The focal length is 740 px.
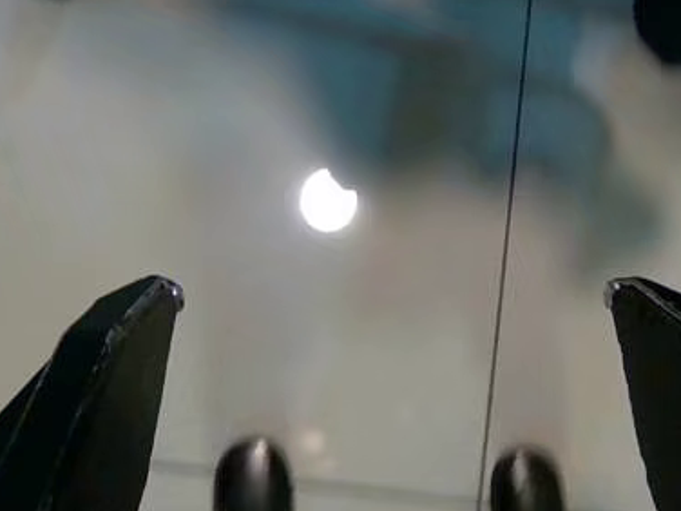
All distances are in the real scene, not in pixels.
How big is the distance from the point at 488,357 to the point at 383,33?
360mm

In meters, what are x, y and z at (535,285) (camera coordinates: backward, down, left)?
(-0.745, 0.029, -0.197)

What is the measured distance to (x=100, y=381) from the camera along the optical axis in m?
0.082

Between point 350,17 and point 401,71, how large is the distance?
0.082 m

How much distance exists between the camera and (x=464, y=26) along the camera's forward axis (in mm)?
791

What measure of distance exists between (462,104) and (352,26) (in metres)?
0.147

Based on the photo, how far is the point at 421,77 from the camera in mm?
781

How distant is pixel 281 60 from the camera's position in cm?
77.1

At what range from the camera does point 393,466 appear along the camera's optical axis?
695mm

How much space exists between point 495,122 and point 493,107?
1.6 centimetres

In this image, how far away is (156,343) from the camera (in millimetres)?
100

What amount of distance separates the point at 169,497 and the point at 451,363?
287 millimetres

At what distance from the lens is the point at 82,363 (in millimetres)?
85

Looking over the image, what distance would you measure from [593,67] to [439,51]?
0.175 m

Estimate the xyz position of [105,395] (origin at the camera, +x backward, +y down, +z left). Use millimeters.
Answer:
(-83, 16, 26)

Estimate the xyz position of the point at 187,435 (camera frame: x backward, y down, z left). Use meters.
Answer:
(-0.675, 0.162, 0.139)

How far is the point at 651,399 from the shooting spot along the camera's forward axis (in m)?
0.102

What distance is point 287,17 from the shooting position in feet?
2.547
